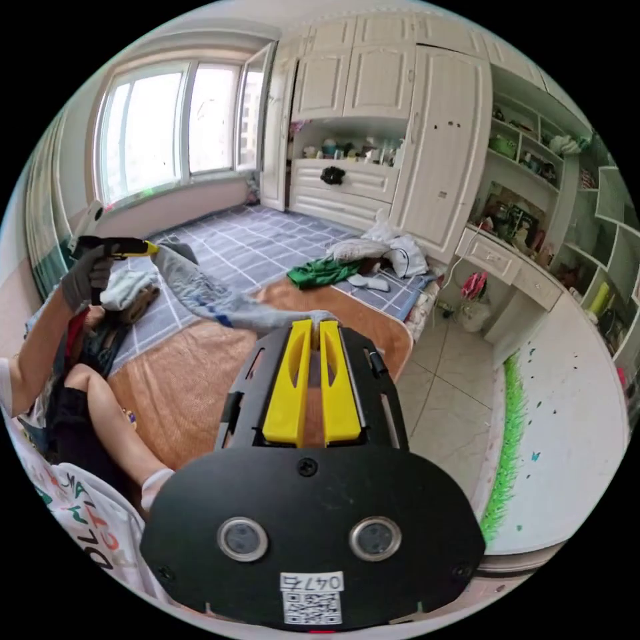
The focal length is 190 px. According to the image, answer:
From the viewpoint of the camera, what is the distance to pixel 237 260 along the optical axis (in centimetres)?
124.3

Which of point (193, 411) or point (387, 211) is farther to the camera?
point (387, 211)

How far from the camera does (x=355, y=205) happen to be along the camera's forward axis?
149.5cm

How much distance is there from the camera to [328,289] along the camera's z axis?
3.482 ft

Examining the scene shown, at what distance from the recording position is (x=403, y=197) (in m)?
1.21

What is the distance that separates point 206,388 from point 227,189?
2.54 m

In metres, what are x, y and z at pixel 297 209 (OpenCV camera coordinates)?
(-0.275, -1.318, 1.909)

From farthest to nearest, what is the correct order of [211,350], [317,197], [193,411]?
[317,197]
[211,350]
[193,411]

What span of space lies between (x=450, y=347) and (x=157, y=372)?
89.73 inches

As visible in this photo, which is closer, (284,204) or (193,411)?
(193,411)

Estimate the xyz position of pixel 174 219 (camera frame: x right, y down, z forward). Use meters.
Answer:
(-1.818, -1.284, 1.648)

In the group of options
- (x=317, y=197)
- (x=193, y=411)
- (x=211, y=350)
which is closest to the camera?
(x=193, y=411)

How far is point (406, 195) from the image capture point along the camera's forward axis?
3.884 ft

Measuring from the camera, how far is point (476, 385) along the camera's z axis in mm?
1352

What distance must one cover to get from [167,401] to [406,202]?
189.4cm

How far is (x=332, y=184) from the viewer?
1.47 metres

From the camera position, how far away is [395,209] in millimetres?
1302

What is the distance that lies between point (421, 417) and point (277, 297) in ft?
4.29

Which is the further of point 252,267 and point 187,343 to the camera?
point 252,267

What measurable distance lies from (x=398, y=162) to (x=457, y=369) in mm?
1930

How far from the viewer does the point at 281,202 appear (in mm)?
1931

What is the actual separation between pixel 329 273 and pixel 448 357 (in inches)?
56.62

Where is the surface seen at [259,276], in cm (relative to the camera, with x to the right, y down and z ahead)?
(-38.9, -29.5, 111.3)
